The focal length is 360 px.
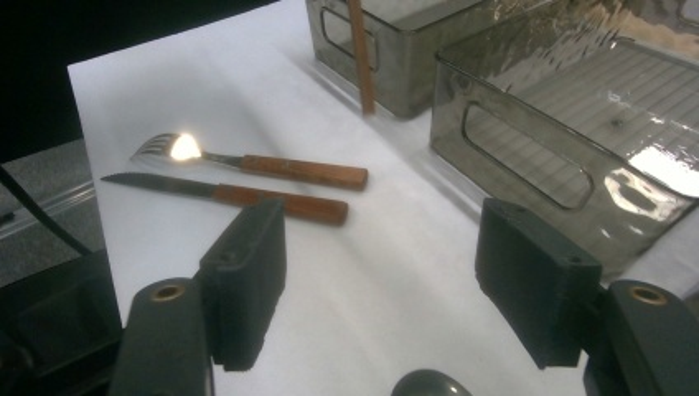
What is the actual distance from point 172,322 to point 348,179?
19.6cm

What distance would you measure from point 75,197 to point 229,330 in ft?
4.793

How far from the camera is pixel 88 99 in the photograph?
363 millimetres

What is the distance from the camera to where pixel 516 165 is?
10.07 inches

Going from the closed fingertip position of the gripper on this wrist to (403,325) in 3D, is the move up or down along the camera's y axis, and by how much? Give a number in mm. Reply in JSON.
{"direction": "down", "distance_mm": 62}

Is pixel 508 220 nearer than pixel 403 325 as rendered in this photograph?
Yes

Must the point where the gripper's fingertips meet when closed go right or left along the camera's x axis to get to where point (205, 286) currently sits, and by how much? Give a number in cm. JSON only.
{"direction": "left", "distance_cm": 3.7}

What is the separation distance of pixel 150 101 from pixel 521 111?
33.3 centimetres

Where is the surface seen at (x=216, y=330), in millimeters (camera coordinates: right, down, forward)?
(-27, 27, 72)

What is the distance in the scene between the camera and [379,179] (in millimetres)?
262

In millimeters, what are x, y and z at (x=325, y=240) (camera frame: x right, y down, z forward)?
(-15, 27, 232)

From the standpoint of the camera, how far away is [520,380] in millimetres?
171

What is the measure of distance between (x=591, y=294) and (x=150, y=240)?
0.827ft

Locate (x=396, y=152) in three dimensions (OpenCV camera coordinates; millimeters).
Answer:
(37, -35, 279)

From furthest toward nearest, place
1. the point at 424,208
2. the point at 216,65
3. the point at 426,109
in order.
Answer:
the point at 216,65 → the point at 426,109 → the point at 424,208

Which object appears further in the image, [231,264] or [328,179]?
[328,179]

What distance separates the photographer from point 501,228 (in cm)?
8.7

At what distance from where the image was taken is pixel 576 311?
69 mm

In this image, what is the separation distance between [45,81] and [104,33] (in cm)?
24.2

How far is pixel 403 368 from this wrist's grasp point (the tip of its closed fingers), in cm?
10.5

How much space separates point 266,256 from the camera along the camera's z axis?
8.5cm

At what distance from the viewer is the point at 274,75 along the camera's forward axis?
36.5 centimetres

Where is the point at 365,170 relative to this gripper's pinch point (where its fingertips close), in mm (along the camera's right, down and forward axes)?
(3, -26, 142)

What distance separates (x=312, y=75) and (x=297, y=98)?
0.131 ft

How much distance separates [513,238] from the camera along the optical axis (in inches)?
3.26

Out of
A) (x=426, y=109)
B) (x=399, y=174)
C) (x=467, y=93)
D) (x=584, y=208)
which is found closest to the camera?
(x=584, y=208)

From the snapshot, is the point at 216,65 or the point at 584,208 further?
the point at 216,65
